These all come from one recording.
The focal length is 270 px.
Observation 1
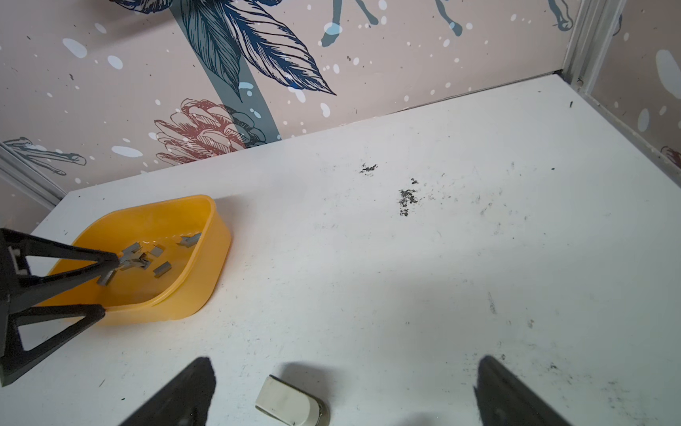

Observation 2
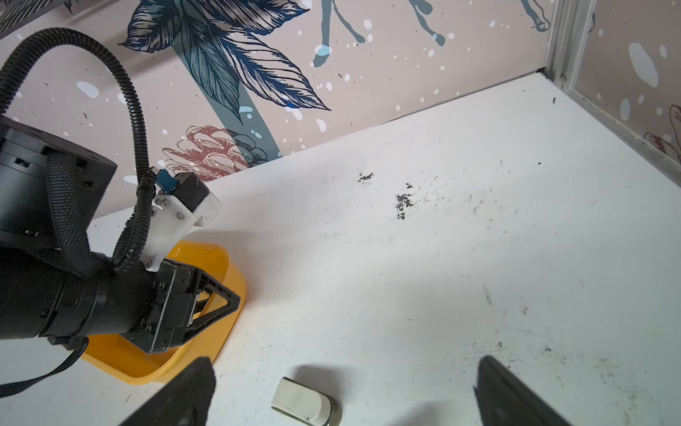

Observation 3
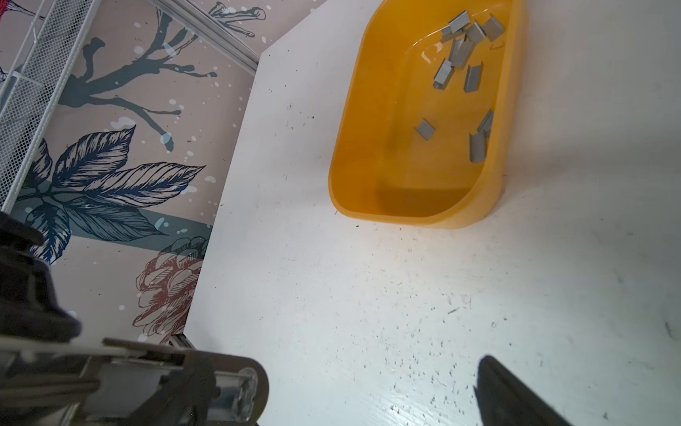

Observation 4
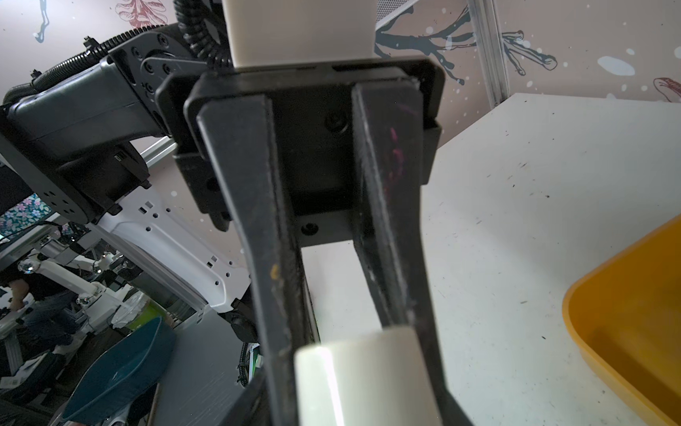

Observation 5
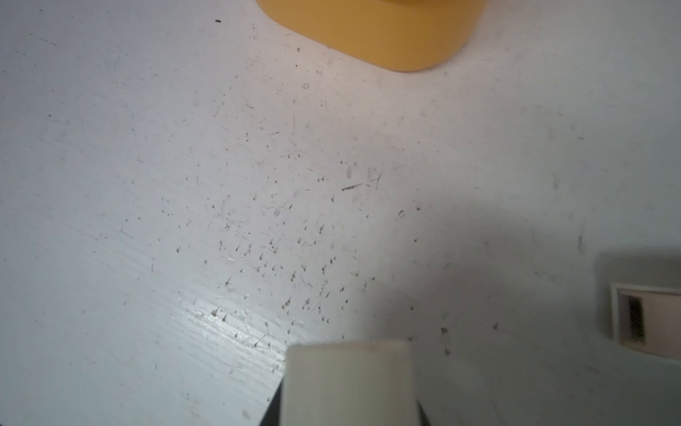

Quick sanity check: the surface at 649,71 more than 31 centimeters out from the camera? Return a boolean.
False
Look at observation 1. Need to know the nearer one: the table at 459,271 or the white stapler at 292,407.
The white stapler is in front.
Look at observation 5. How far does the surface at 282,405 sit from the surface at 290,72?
Just about 16.6 centimeters.
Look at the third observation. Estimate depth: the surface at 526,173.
21.5 centimeters from the camera.
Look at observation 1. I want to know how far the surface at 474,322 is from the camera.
It's roughly 25.2 centimeters from the lens.
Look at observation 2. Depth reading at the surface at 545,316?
Roughly 24.5 centimeters from the viewpoint.
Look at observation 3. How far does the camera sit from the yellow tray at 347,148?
Estimated at 29.8 centimeters.
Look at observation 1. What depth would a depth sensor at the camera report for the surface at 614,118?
Close to 42.0 centimeters.
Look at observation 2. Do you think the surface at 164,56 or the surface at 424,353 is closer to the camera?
I'd say the surface at 424,353.
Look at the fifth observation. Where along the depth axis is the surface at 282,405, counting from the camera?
6.4 centimeters from the camera.
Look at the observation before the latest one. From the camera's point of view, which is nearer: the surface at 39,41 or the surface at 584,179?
The surface at 584,179 is closer to the camera.
